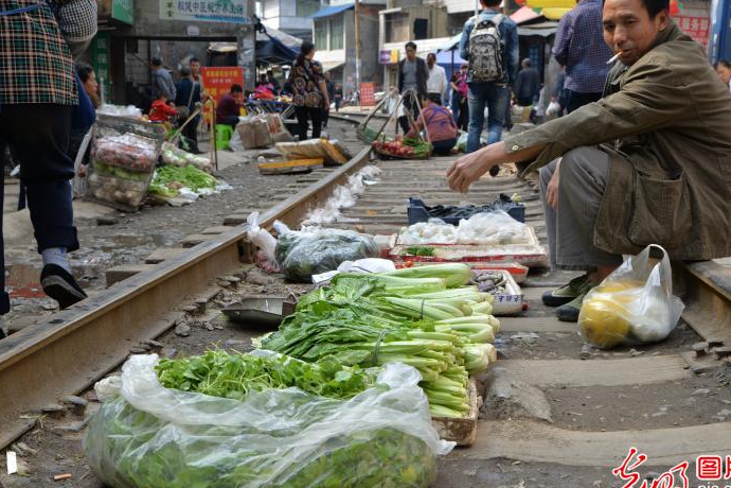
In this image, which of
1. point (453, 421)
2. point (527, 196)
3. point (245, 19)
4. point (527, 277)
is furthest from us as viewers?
point (245, 19)

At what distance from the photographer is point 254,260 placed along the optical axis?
18.6 ft

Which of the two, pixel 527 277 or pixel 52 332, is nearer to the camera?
pixel 52 332

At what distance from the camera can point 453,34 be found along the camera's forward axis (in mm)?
58334

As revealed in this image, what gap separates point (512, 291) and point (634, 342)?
817 millimetres

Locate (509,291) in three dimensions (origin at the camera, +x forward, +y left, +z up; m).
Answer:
(4.41, -0.72, -0.24)

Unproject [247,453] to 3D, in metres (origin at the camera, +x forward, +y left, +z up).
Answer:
(2.02, 0.27, -0.48)

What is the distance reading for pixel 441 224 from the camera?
19.2 ft

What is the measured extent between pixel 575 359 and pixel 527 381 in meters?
0.44

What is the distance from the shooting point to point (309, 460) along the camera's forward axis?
2015 millimetres

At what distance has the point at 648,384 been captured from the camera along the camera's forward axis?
3.26m

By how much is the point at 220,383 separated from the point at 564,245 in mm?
2339

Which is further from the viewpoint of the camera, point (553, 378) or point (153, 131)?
point (153, 131)

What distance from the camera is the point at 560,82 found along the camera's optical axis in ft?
40.4

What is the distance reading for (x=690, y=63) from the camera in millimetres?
3782

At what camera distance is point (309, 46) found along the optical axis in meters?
15.6

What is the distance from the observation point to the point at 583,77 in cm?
801

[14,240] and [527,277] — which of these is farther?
[14,240]

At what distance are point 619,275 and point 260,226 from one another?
2.90 m

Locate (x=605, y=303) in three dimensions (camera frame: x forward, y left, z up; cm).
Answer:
(369, -101, -25)

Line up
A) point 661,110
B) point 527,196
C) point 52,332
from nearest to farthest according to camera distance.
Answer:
point 52,332
point 661,110
point 527,196

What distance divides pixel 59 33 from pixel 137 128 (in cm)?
593

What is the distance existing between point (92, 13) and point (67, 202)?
0.82 meters
